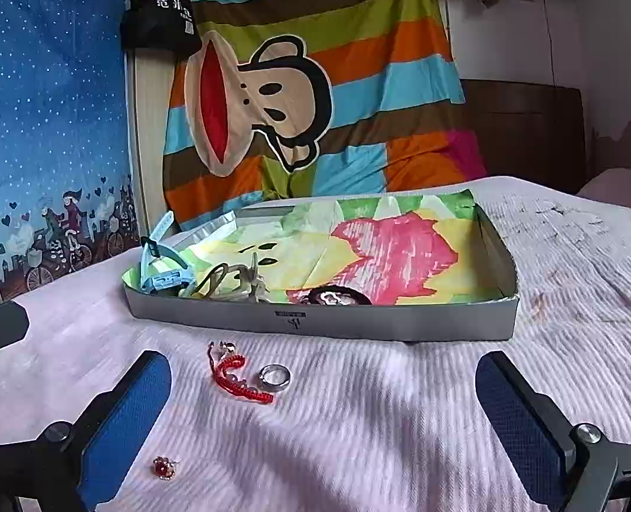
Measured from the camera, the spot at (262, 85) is 144 centimeters away.
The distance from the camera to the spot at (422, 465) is 14 centimeters.
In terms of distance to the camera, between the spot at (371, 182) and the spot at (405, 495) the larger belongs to the spot at (371, 182).
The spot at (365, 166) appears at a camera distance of 130 centimeters.
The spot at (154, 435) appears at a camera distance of 18 centimeters.
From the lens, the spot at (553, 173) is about 135 centimeters away.
